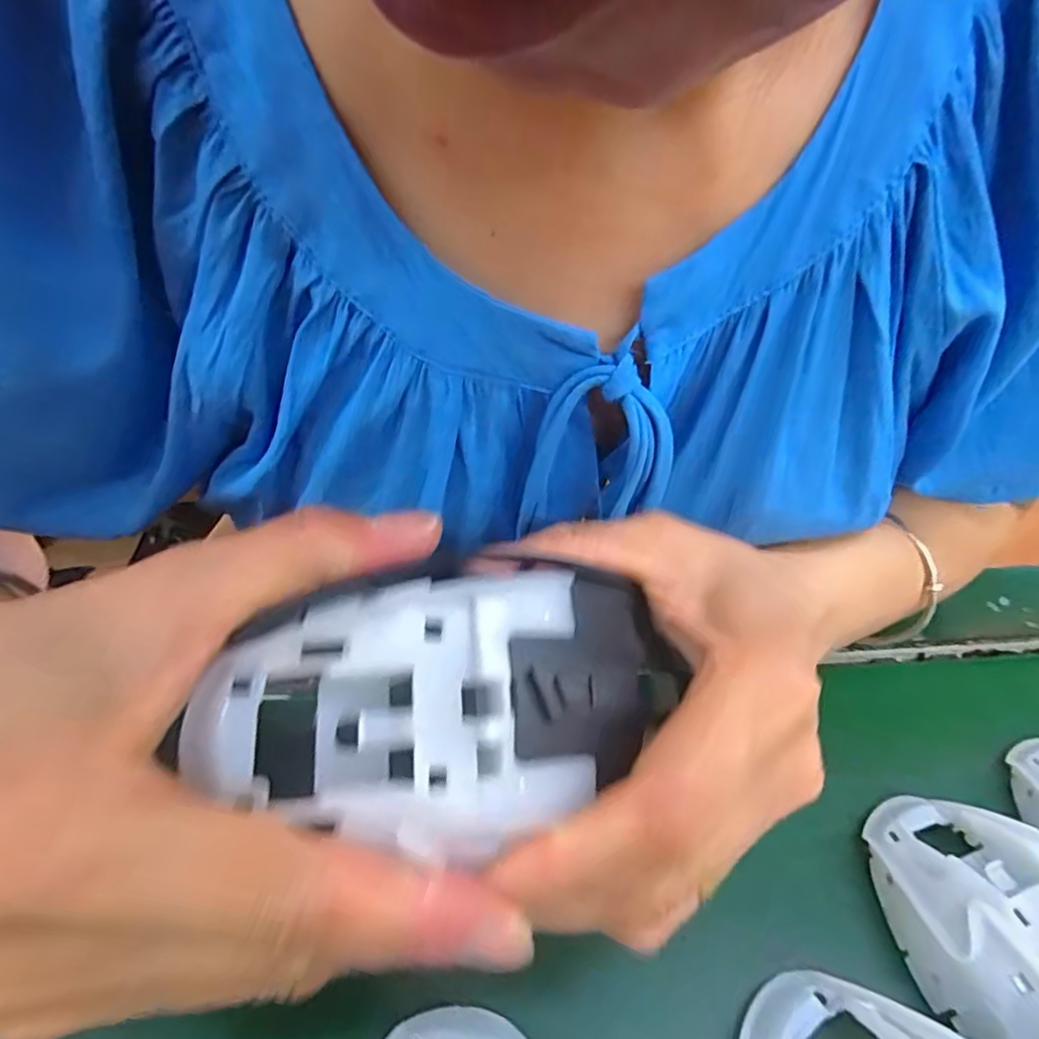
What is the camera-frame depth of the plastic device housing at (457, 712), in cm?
13.4
